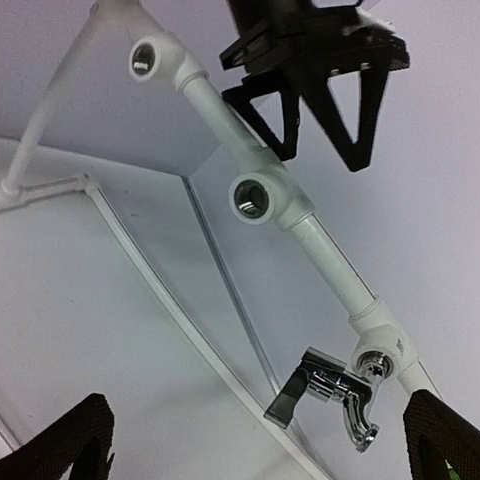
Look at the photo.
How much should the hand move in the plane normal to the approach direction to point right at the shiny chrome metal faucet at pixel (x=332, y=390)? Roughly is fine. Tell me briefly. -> The gripper should go 0.04m to the right and 0.08m down.
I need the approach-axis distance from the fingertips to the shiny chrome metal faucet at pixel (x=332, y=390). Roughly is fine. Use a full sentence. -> The remaining forward travel before the fingers are even with the shiny chrome metal faucet at pixel (x=332, y=390) is 0.07m.
